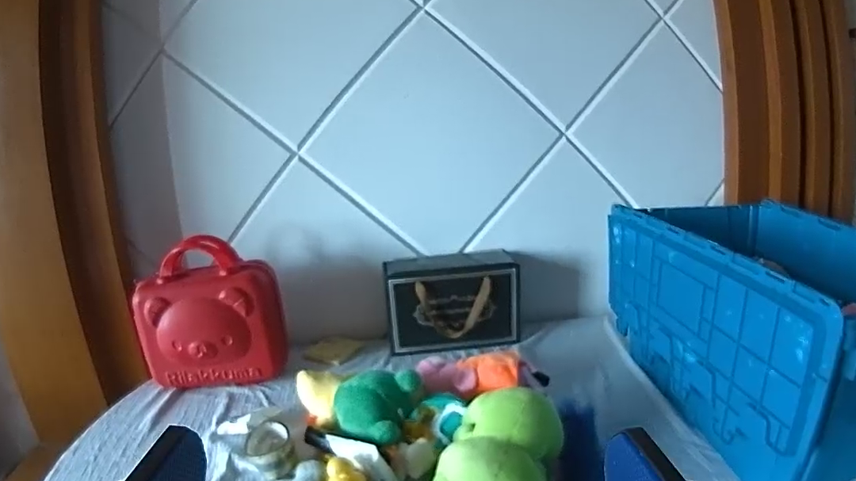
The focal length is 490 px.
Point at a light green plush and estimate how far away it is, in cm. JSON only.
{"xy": [493, 478], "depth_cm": 51.1}
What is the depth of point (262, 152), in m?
1.016
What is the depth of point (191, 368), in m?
0.898
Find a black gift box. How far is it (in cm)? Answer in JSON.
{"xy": [475, 292], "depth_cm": 99.8}
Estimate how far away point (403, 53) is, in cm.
96.8
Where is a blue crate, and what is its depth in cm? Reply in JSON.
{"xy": [805, 395], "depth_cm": 36.3}
